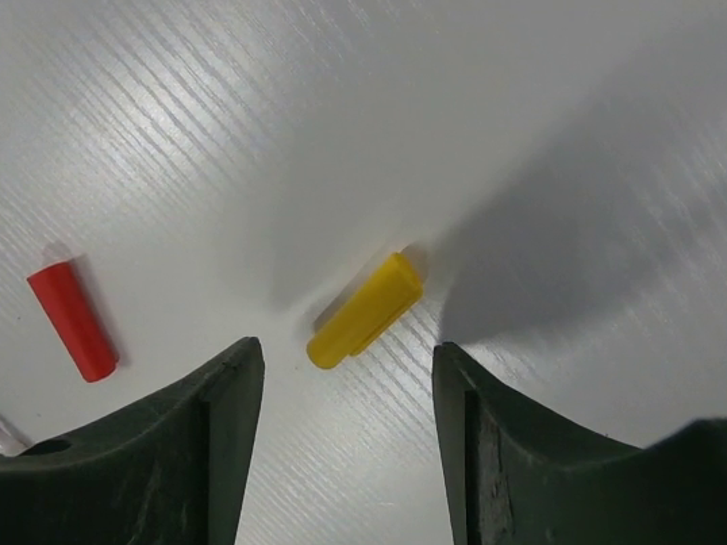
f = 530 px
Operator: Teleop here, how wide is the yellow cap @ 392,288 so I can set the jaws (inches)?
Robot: 0.5 inches.
